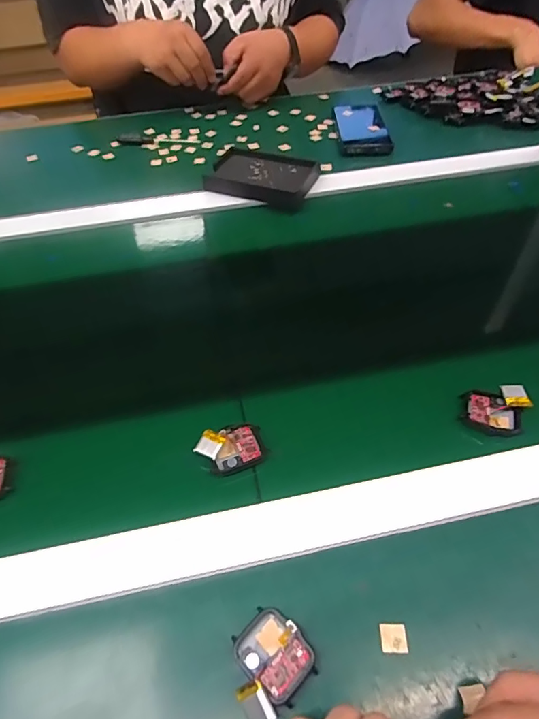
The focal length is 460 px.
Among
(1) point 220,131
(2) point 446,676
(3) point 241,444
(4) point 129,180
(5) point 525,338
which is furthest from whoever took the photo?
(5) point 525,338

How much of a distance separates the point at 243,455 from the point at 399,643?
0.162m

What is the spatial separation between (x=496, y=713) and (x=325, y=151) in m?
0.680

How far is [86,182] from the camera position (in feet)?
2.211

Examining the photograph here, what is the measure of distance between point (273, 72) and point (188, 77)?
145mm

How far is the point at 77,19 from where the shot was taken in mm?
834

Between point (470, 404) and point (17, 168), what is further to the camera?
point (17, 168)

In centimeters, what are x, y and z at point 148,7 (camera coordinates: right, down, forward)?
(-20.7, -60.2, 78.0)

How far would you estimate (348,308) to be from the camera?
737 millimetres

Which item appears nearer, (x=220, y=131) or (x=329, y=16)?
(x=220, y=131)

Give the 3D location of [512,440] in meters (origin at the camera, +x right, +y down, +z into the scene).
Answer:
(0.196, 0.065, 0.367)

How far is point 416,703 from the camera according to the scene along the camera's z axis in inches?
10.36

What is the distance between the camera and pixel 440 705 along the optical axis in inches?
10.37

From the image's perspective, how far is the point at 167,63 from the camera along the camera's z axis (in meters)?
0.730

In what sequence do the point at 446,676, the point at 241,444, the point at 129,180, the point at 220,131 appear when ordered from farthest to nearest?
the point at 220,131
the point at 129,180
the point at 241,444
the point at 446,676

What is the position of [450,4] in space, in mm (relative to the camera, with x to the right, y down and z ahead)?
(402, -786, 1009)

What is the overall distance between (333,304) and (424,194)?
21.6cm

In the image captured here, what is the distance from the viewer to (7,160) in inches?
27.70

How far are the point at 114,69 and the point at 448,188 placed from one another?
0.612 meters

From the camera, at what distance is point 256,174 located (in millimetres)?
613

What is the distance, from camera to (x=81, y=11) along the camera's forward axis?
32.45 inches

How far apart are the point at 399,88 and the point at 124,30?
481 mm

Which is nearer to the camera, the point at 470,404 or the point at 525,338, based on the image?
the point at 470,404
